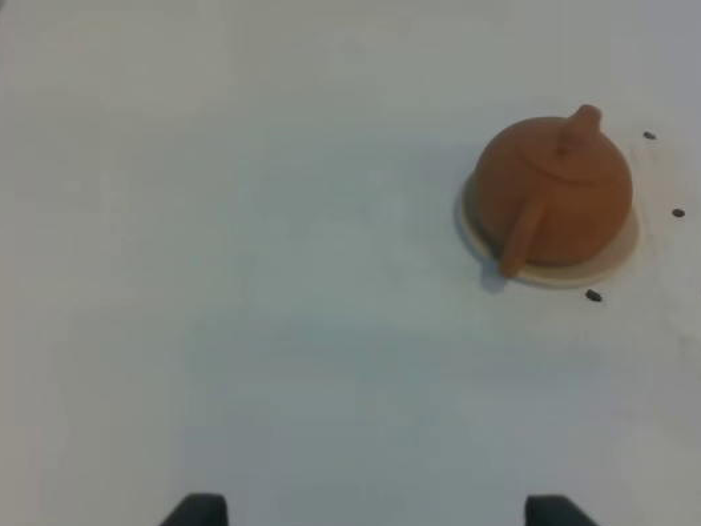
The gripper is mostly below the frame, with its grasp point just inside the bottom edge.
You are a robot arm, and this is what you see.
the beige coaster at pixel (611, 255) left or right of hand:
right
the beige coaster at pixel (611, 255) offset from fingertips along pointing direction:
34.7 cm
